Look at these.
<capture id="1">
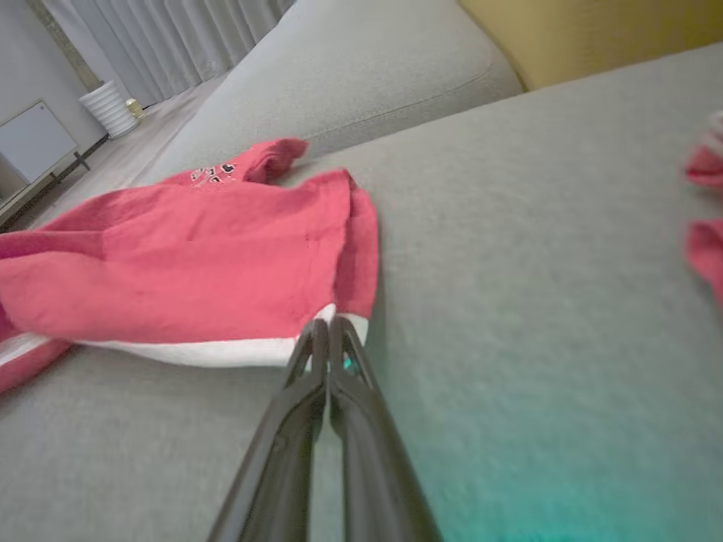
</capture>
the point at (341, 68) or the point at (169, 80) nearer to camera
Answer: The point at (341, 68).
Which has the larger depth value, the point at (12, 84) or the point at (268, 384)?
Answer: The point at (12, 84).
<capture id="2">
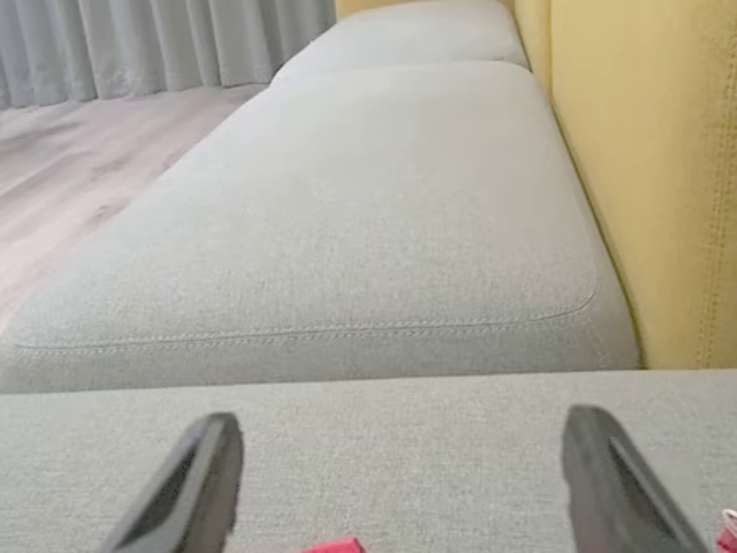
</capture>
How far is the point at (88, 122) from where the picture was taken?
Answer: 348.8 centimetres.
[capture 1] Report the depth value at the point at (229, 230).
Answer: 20.0 centimetres.
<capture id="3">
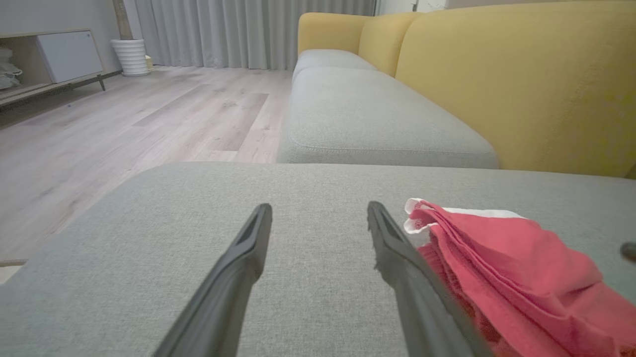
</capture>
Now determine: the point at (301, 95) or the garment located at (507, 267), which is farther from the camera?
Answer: The point at (301, 95).
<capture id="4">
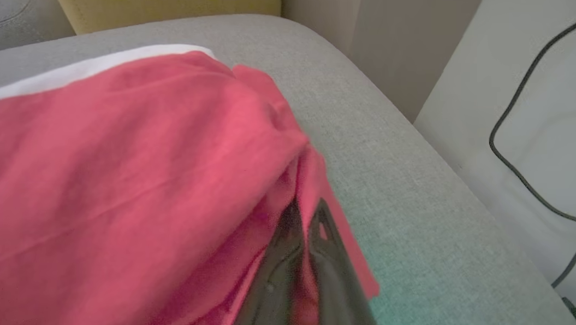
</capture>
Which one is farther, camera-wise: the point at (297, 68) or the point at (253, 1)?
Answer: The point at (253, 1).
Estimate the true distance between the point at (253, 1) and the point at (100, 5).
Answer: 20.1 centimetres.
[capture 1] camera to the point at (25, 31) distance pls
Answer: 250.6 centimetres.
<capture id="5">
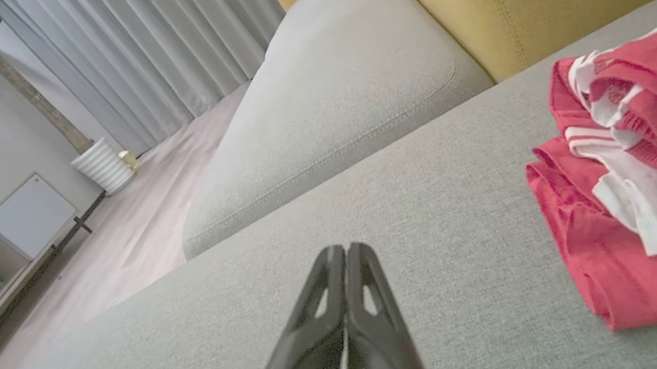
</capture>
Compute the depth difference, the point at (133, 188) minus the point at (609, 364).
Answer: 311.9 centimetres.
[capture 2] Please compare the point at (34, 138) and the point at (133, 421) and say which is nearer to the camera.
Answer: The point at (133, 421).
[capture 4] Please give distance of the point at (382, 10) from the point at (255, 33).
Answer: 15.8 centimetres.
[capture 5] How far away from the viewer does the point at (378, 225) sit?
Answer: 34.4 centimetres.
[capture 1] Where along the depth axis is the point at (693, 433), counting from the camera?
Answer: 9.0 centimetres.
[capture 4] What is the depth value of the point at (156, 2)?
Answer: 36.5 centimetres.
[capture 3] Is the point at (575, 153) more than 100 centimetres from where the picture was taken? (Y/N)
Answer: N.
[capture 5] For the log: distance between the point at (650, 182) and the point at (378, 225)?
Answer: 18.2 centimetres.
